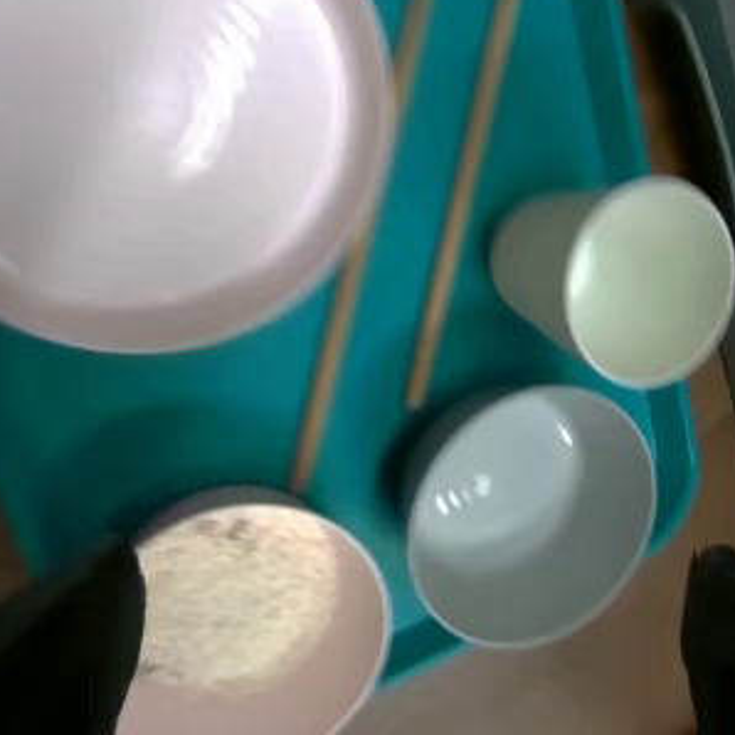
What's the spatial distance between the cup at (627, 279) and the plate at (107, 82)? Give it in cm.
20.9
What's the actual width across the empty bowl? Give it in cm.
11.5
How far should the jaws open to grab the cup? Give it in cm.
9.2
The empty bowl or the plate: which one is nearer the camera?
plate
